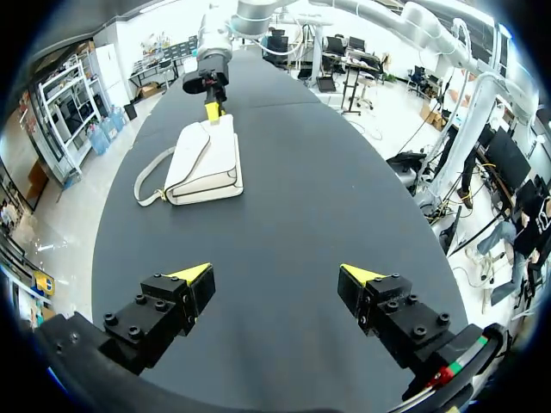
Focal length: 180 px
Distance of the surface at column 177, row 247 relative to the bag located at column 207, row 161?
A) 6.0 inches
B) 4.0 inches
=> A
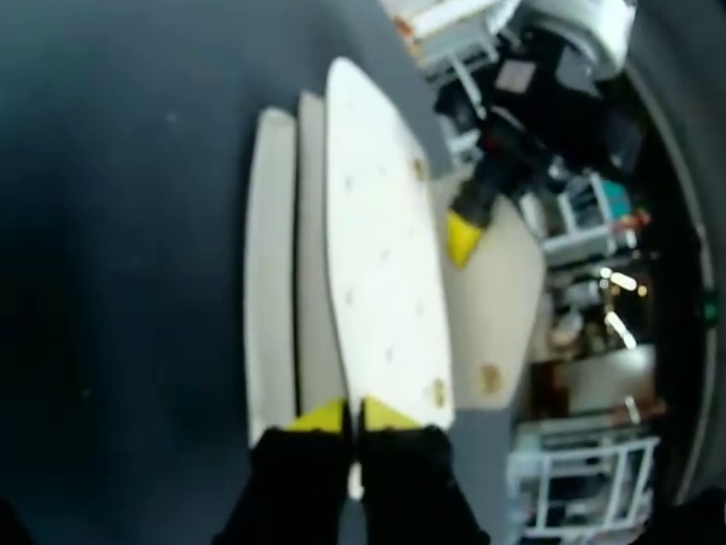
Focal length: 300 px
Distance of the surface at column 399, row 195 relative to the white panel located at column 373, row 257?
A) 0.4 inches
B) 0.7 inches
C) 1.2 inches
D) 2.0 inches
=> D
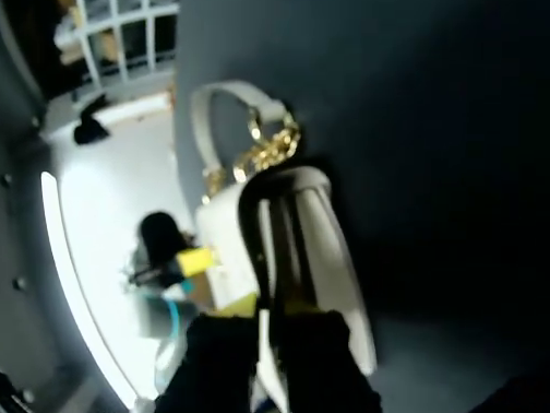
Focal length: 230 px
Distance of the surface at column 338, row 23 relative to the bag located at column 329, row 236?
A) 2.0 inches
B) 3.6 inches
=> B
